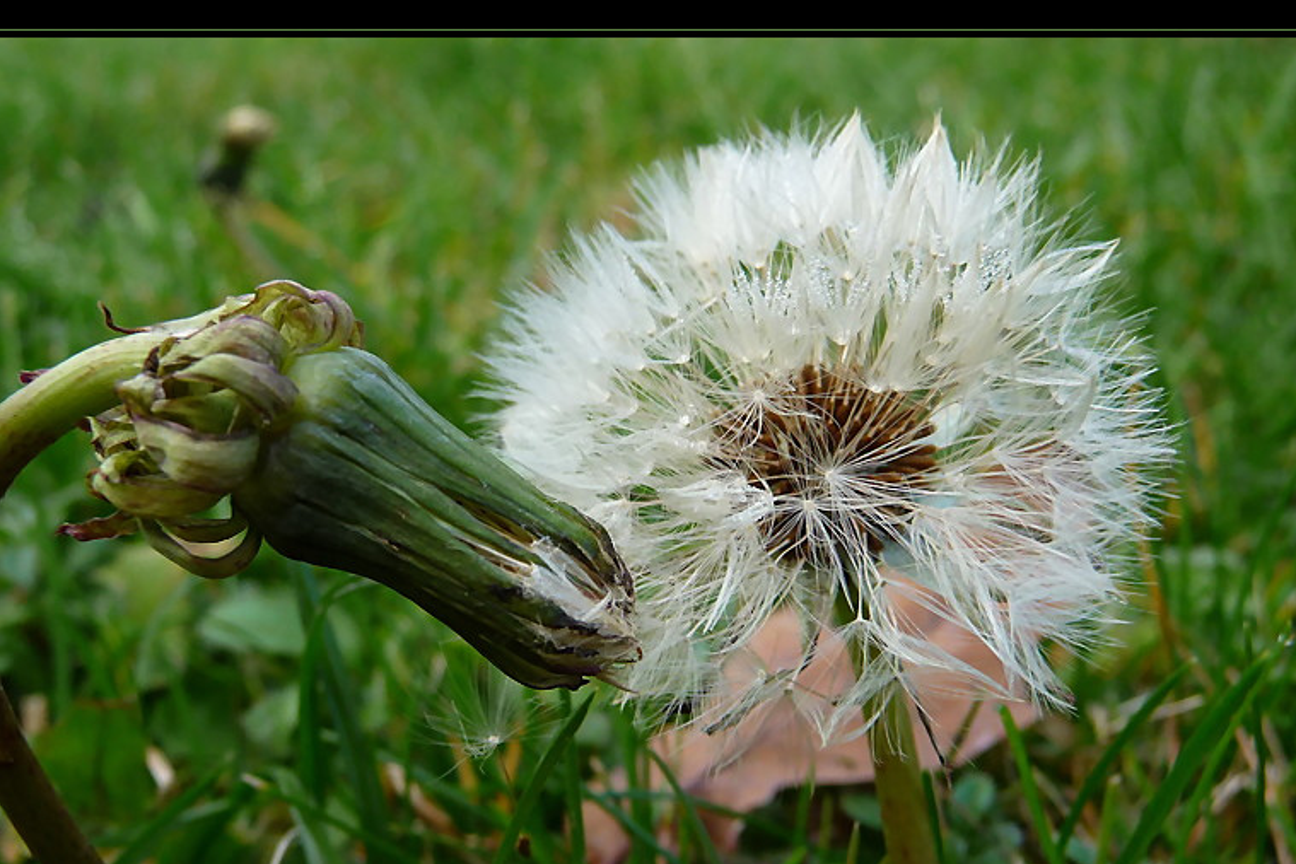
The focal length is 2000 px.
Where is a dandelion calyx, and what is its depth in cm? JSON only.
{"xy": [352, 487], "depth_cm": 11.6}
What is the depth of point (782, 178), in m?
0.14
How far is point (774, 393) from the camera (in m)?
0.13
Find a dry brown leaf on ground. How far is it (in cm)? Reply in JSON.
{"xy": [798, 743], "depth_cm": 15.7}
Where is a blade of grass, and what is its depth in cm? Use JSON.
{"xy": [1143, 839], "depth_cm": 13.7}
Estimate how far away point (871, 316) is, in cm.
13.0
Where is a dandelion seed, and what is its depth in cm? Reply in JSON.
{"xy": [840, 415], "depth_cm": 13.3}
